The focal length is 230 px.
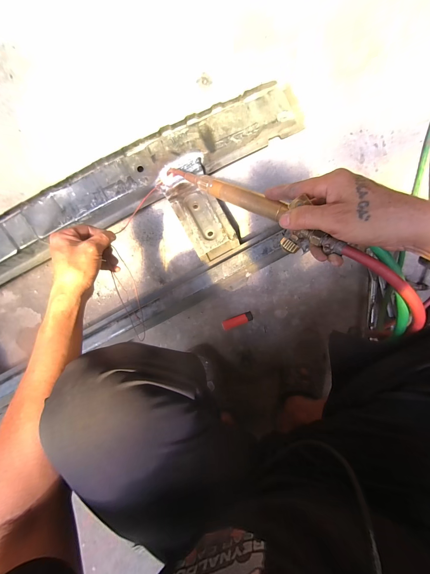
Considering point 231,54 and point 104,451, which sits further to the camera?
point 231,54

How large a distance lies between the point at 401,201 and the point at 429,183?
1.784 feet

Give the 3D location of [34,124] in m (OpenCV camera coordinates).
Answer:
(-0.447, -0.402, 0.564)

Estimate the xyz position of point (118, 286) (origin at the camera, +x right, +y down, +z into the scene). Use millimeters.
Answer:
(-242, -1, 574)

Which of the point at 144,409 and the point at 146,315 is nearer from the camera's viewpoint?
the point at 144,409

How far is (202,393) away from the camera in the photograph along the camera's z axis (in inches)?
11.61

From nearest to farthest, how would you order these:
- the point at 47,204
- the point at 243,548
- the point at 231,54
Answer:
the point at 243,548
the point at 47,204
the point at 231,54

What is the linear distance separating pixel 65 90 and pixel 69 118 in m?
0.062

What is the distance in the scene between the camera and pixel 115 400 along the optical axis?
206 mm

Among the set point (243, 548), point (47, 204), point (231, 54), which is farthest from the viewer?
point (231, 54)

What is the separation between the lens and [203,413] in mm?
286

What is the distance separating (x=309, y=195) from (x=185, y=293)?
0.315 meters

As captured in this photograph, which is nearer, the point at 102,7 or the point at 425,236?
the point at 425,236

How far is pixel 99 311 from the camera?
58.4 cm

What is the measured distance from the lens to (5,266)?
49.2 cm

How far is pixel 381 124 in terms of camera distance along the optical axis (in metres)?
0.556

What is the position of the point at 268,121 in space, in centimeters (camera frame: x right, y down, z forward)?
(11.5, -35.6, 49.1)

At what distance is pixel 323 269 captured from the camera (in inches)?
22.95

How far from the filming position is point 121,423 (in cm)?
20.4

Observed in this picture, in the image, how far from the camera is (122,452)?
203 millimetres

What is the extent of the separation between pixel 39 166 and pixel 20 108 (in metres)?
0.138

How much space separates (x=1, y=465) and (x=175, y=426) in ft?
0.559

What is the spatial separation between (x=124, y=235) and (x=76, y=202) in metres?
0.128
